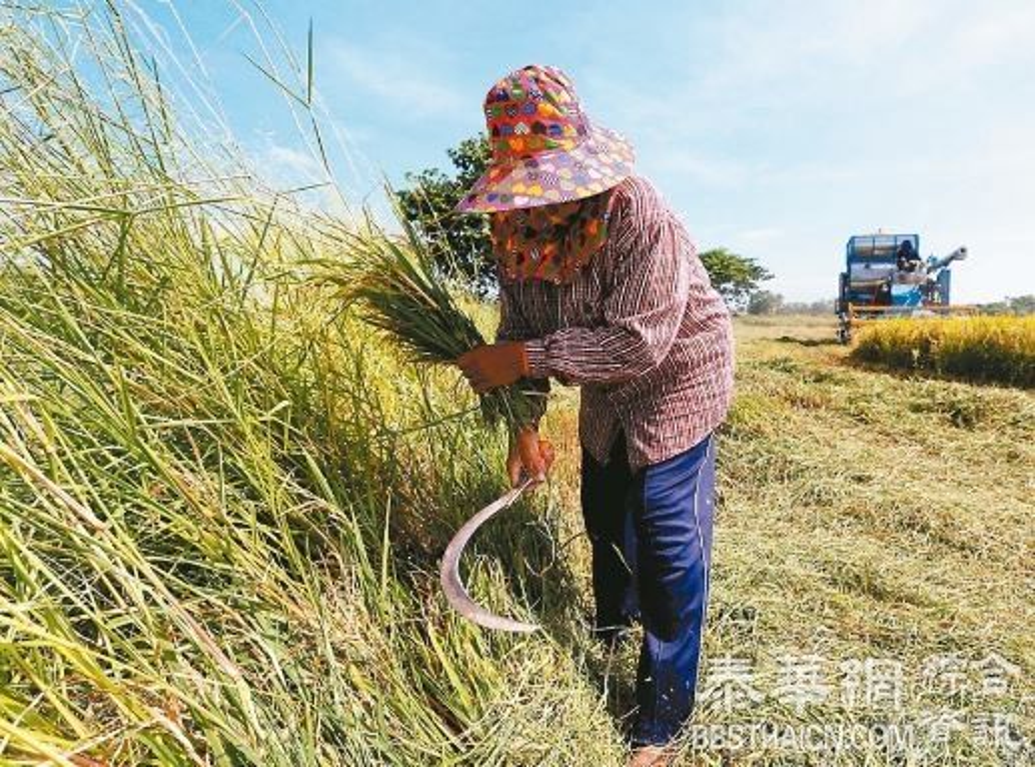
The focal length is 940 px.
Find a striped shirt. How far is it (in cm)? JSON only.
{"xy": [631, 335], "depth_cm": 175.8}
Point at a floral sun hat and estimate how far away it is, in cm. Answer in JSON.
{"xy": [543, 145], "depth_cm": 175.2}
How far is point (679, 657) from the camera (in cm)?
194.6
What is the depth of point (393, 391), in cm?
230.1
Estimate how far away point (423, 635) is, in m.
1.90
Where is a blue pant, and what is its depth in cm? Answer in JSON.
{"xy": [655, 569], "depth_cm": 193.4}
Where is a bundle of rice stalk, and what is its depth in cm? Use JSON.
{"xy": [419, 311], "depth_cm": 198.6}
